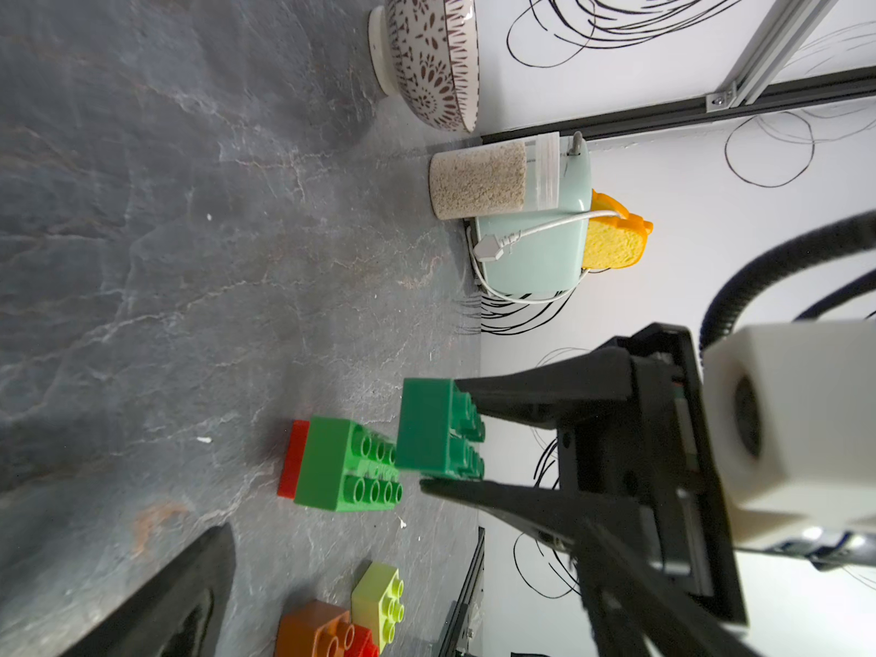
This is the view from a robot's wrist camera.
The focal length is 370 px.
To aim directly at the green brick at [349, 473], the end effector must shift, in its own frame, down.
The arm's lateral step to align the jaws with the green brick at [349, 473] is 2.1 cm left.
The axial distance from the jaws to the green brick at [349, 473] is 4.2 cm.
